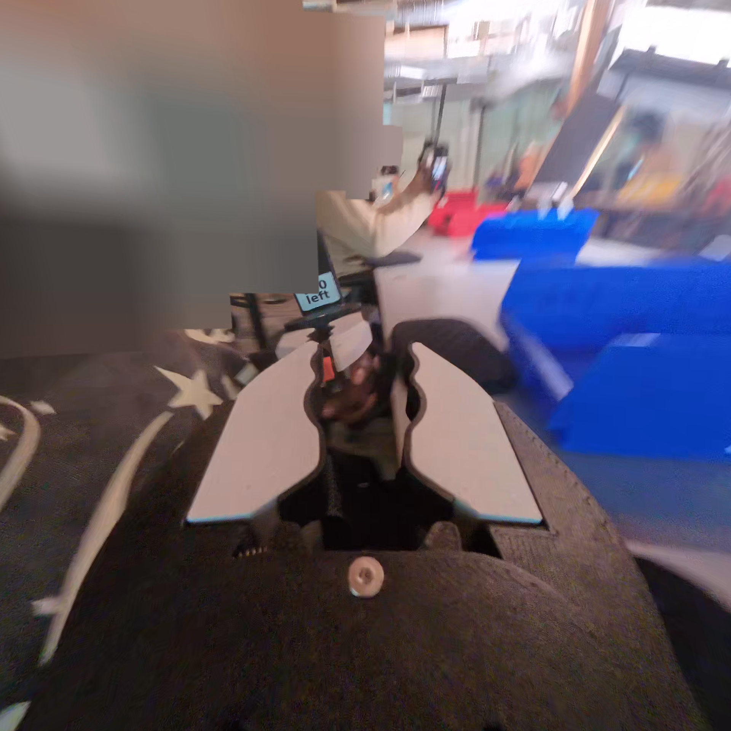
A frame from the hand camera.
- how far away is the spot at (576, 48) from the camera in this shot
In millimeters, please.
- 4104 millimeters, roughly.
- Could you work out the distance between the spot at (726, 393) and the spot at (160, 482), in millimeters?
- About 299 millimeters apart.
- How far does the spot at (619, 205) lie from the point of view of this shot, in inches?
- Its depth is about 90.6 inches.
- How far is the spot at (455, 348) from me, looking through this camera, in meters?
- Around 0.370 meters.
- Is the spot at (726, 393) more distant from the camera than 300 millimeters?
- No.
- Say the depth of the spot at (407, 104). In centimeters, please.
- The depth is 496.4 centimeters.
